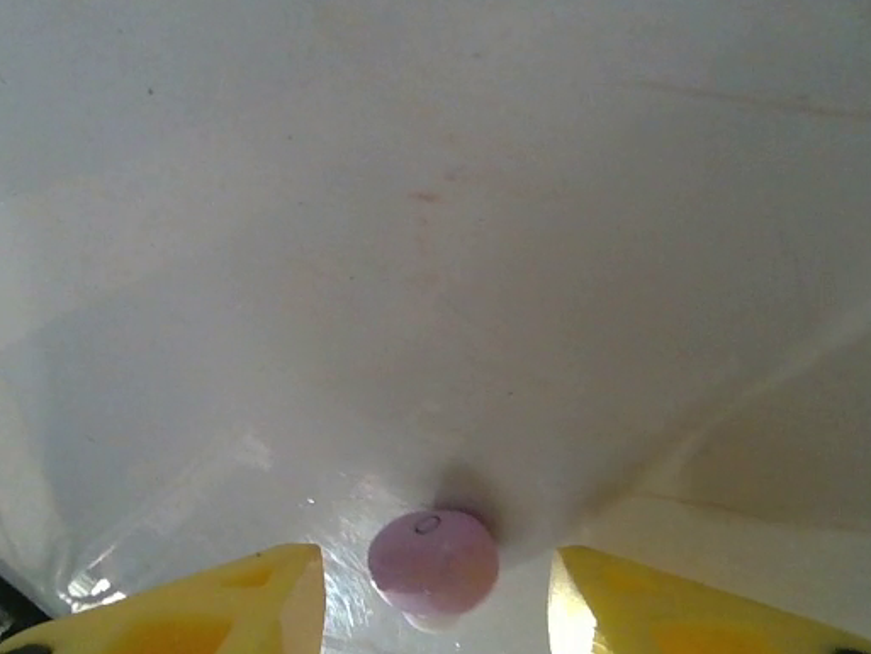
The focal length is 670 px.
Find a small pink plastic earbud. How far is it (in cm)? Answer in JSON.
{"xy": [433, 559], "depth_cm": 9.5}
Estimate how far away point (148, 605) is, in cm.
7.2
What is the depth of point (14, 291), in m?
0.155
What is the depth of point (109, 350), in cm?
14.3
